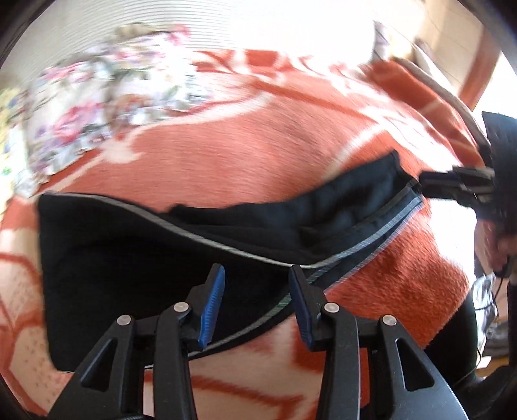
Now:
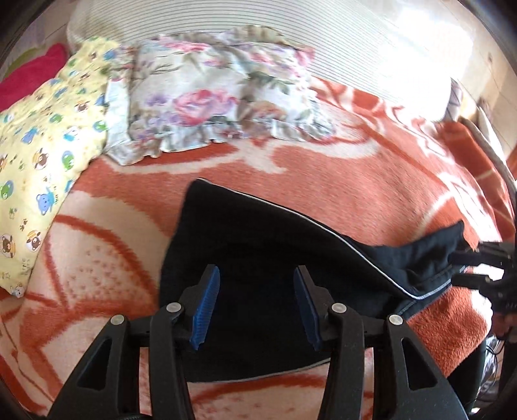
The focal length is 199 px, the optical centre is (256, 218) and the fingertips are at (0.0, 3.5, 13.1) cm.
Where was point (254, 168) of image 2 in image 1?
[113, 162]
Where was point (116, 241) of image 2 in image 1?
[27, 262]
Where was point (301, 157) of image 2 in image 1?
[161, 135]
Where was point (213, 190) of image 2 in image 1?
[50, 200]
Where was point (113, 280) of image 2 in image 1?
[29, 295]
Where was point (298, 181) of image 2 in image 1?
[152, 161]
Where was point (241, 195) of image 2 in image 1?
[73, 197]
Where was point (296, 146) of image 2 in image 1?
[158, 126]
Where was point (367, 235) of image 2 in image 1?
[237, 196]
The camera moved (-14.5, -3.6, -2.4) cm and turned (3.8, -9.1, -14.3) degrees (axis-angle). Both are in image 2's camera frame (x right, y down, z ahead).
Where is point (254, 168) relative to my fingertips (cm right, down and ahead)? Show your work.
In image 1: (113, 162)
Lens distortion: too large to triangulate
Depth by eye ~ 28.9 cm
Right of the camera ~ -0.2 cm
Down from the camera ~ -7.5 cm
Offset = (right, down, depth) - fingertips = (-0.2, -7.5, 28.9) - (0.0, 3.5, 13.1) = (-0.2, -11.0, 15.8) cm
Between the fingers? no
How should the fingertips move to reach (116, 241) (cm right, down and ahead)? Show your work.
In image 1: (27, 262)
Lens distortion: too large to triangulate
Depth by eye ~ 20.8 cm
Right of the camera ~ -17.8 cm
Down from the camera ~ 2.9 cm
Offset = (right, down, depth) - fingertips = (-17.8, 2.9, 20.8) - (0.0, 3.5, 13.1) = (-17.8, -0.6, 7.7) cm
Between the fingers? no
